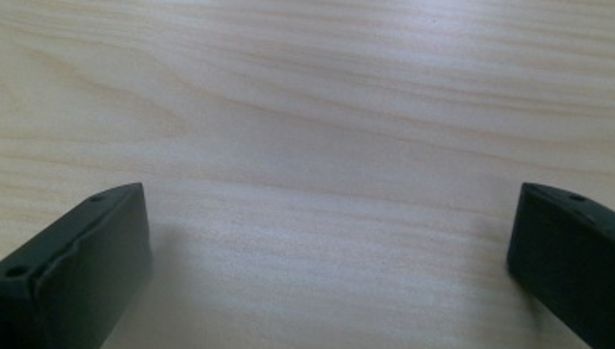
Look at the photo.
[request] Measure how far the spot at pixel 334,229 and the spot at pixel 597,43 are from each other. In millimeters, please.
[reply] 119 mm
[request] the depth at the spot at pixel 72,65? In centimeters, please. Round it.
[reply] 12 cm
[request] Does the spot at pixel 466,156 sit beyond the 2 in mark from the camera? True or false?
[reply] True
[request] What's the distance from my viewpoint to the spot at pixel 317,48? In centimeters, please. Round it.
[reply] 13 cm
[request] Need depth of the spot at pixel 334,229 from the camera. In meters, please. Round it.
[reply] 0.10 m
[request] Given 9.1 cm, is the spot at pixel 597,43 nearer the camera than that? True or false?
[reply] False
